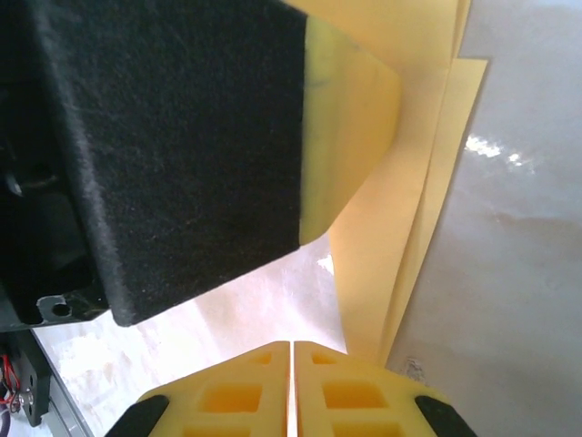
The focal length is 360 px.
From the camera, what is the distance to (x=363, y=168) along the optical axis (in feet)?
0.24

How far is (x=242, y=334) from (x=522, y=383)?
88 mm

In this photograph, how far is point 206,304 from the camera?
14.3cm

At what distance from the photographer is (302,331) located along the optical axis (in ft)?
0.37

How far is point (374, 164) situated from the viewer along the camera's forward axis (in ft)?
0.26

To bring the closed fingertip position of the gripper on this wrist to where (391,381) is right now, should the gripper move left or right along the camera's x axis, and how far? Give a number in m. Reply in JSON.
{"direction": "right", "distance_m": 0.019}

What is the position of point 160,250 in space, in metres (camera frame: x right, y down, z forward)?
(-0.017, 0.004, 0.046)

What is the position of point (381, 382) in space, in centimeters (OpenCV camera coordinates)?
(1.7, 3.0, 6.8)

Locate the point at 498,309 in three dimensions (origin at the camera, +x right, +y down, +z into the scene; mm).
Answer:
(46, 19, 78)

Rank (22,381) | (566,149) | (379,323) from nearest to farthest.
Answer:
(566,149)
(379,323)
(22,381)

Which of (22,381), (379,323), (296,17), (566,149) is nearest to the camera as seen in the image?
(296,17)

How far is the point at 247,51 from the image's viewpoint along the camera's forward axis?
0.137 feet

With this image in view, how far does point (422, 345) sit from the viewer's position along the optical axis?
90 millimetres

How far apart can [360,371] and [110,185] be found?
0.190 feet

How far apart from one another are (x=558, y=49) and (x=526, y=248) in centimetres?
3.9

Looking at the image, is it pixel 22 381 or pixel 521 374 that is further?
pixel 22 381

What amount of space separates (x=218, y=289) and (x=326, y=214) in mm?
86

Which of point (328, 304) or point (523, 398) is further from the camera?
point (328, 304)

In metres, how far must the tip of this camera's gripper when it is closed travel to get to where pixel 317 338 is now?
0.02

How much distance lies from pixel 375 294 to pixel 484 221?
33 millimetres

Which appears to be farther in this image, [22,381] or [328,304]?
[22,381]

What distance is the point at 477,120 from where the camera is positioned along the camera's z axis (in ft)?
0.25

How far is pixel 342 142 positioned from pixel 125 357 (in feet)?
0.62

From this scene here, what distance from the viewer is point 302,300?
0.369ft

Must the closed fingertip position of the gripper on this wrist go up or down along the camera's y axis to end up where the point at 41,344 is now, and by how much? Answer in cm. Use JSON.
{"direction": "down", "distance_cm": 6.6}

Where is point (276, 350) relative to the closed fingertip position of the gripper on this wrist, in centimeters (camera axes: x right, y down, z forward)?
(-0.4, -0.6, -1.1)

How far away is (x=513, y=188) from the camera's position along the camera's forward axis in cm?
7.4
